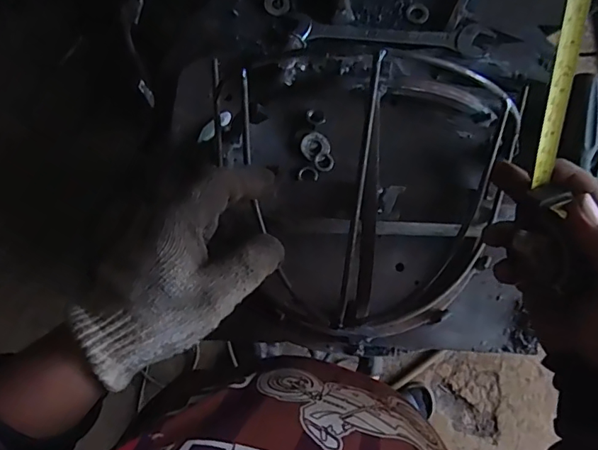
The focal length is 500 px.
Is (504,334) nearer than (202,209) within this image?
No

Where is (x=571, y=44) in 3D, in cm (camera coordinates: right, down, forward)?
(13.7, -9.1, 25.1)

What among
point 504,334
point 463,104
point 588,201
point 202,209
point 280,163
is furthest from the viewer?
point 280,163

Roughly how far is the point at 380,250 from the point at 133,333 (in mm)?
241

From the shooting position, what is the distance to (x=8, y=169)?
1.37m

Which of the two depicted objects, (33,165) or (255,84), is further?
(33,165)

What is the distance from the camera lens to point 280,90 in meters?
0.47

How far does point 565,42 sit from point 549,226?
10.1 centimetres

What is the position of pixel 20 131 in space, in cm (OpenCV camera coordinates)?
(-76.8, -25.7, 137.7)

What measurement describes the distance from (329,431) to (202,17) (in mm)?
451

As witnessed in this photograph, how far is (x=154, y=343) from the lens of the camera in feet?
0.94

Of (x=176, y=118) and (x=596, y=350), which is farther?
(x=176, y=118)

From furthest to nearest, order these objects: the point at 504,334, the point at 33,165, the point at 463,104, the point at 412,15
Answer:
the point at 33,165 → the point at 412,15 → the point at 504,334 → the point at 463,104

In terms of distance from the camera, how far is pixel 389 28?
0.53m

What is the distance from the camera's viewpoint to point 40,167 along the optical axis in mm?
1334

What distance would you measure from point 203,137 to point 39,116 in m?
0.98

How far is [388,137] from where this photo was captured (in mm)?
486

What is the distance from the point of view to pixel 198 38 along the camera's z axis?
530mm

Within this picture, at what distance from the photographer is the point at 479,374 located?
1234 mm

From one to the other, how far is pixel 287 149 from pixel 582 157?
0.27 meters

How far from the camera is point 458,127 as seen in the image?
48.1 cm

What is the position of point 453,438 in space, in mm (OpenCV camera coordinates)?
(374, 519, 1201)

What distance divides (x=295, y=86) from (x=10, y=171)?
118.0 cm
